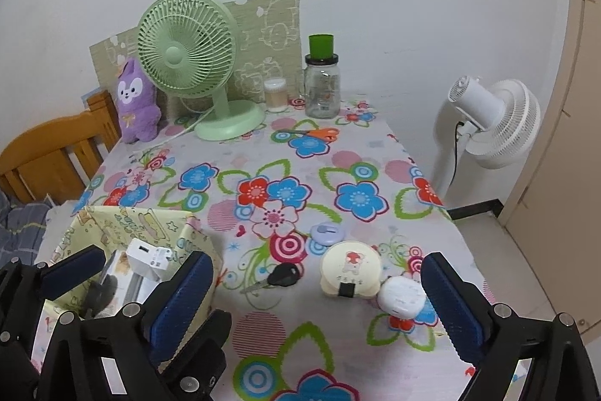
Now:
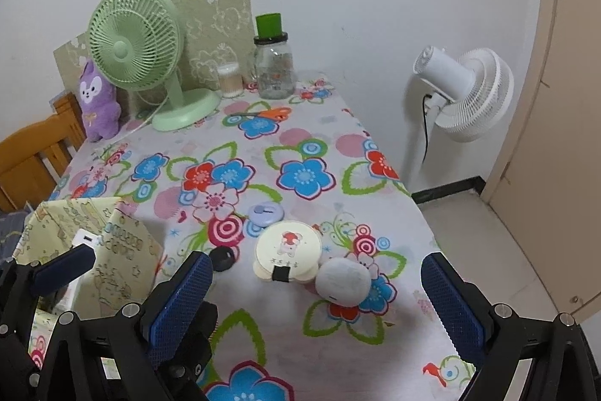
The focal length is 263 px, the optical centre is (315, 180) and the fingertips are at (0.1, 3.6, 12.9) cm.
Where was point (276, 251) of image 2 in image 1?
[341, 269]
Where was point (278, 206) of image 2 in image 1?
[339, 227]
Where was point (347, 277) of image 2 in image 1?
[407, 293]
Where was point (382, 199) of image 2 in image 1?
[430, 224]
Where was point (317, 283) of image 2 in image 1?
[380, 299]
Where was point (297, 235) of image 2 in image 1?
[360, 254]
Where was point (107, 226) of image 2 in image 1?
[180, 241]
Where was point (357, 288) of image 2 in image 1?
[416, 303]
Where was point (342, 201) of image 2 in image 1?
[395, 224]
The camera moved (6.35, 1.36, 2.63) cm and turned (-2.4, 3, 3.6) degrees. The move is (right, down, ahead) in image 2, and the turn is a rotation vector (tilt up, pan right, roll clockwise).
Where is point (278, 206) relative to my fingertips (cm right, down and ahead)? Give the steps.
Match in image 1: (339, 227)
Lens distortion: small
Without the rotation = (339, 227) rotated by (2.4, -3, -3.6) degrees = (328, 214)
Parallax in x = 328 − 278 = 50 px
Pixels from centre = 328 − 315 = 13 px
Depth = (focal length × move right − pixels from centre × move ahead) ÷ parallax = (263 × 6.35 − 13 × 2.63) ÷ 50 = (1670.05 − 34.19) ÷ 50 = 1635.86 ÷ 50 = 32.7 cm
Right of the camera = (x − centre x) × depth ÷ focal length = (278 − 315) × 32.7 ÷ 263 = -4.6 cm
Down from the camera = (y − centre y) × depth ÷ focal length = (206 − 180) × 32.7 ÷ 263 = 3.2 cm
From the fingertips = (right, down, depth) − fingertips = (-4.6, 3.2, 32.7) − (0.1, 3.6, 12.9) = (-4.7, -0.4, 19.8) cm
Between the fingers? no
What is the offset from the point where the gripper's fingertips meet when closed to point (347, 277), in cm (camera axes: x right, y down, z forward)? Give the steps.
Match in image 1: (407, 293)
Lens distortion: too large to triangulate
Depth ≈ 23.7 cm
Right of the camera ≈ 3.0 cm
Down from the camera ≈ 9.2 cm
From the fingertips = (right, down, depth) − fingertips = (3.0, 9.2, 23.7) − (0.1, 3.6, 12.9) = (2.9, 5.6, 10.8) cm
Between the fingers? no
